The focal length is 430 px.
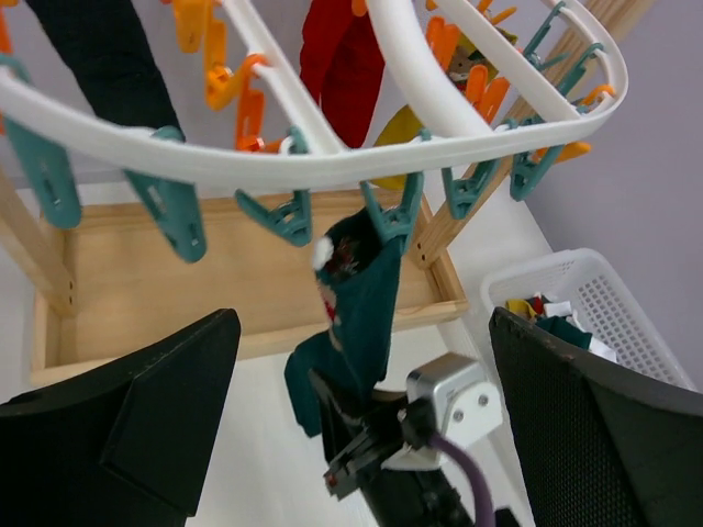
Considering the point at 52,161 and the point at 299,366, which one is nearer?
the point at 52,161

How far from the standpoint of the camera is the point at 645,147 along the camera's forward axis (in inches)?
26.82

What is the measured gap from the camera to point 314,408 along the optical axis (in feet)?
1.33

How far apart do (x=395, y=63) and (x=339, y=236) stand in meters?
0.10

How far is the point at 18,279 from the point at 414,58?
1.941 feet

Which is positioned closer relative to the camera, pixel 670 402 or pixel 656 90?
pixel 670 402

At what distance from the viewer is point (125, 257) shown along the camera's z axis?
0.60 m

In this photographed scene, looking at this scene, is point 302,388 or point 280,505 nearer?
point 302,388

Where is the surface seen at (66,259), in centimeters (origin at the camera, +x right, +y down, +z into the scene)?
(-39.5, -0.6, 57.7)

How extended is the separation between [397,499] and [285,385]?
0.34 meters

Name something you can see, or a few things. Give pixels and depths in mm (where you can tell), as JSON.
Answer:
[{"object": "dark teal sock", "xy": [357, 286], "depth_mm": 238}, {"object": "teal clip", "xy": [390, 214], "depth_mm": 234}, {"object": "hanger", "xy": [275, 165]}]

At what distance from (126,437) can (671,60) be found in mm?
821

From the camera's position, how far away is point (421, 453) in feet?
0.79

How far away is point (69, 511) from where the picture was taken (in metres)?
0.07

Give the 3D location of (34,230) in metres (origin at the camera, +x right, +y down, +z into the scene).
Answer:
(-0.328, -0.035, 0.431)

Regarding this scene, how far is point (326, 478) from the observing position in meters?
0.32

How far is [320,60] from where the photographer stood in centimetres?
46.8

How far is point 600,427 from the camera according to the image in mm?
78
